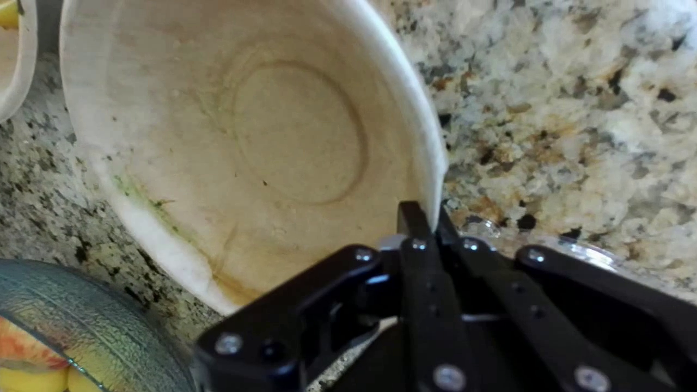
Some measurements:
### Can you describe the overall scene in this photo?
A black gripper reaches in from the bottom towards a large pale bowl with brownish stains and green bits inside. The surface below is speckled stone in white, grey, brown and black. Parts of other containers show at the left, including a bluish-green glassy one with yellow and red contents.

### quick q: the point at 350,220 farther from cam than the point at 380,254? Return a boolean.
true

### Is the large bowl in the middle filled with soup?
No, it is empty apart from stains and a few green bits.

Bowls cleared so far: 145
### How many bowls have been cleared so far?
So far, 145 bowls have been cleared.

### Please report the distance between the lens and the point at 401,35. Use mm. Leave out the unit.
193

### Estimate the camera's range to the point at 293,131. Use mm. Leave out the unit.
230

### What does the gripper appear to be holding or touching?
The rim of the pale bowl

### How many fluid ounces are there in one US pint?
16 fluid ounces

### Compare the depth of the point at 490,215 and the point at 660,319. Which is farther?
point at 490,215

